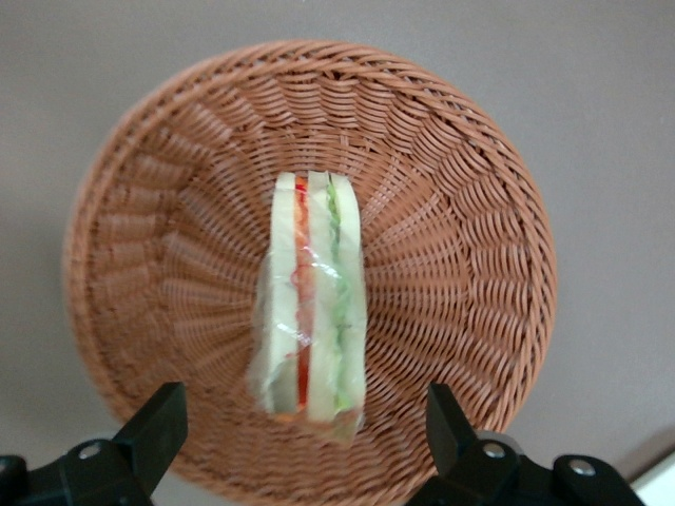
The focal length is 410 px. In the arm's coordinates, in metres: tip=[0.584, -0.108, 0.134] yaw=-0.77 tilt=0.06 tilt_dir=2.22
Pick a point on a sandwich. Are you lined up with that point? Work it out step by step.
Sandwich: at (311, 306)
Spot straight below the gripper: (314, 372)
Offset right in the image ≈ -0.002 m
Offset up in the image ≈ 0.025 m
Image right, in the arm's axes = (cos(yaw), sin(yaw)) = (cos(-0.77), sin(-0.77)) = (0.718, -0.696)
Image up, in the arm's axes = (-sin(yaw), cos(yaw)) = (0.696, 0.718)
Move = offset right · image right + offset up · image up = -0.002 · (0.718, -0.696) + 0.025 · (0.696, 0.718) = (0.016, 0.019) m
Target = tip + move = (0.584, -0.108) + (0.016, 0.019) = (0.600, -0.089) m
Length of the move = √(0.016² + 0.019²) = 0.025 m
Lined up (within 0.02 m)? 0.025 ≥ 0.02, so no
